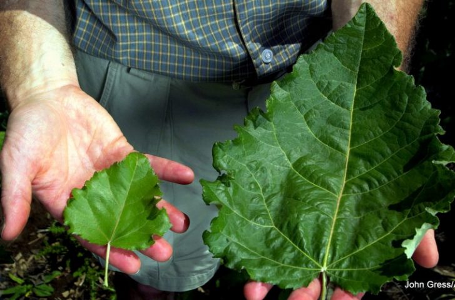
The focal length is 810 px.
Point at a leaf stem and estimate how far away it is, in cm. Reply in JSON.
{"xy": [107, 263], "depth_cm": 67.4}
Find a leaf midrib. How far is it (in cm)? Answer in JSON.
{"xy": [346, 163], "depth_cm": 67.1}
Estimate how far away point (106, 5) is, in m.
0.841
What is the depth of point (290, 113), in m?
0.671
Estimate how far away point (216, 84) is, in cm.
91.4
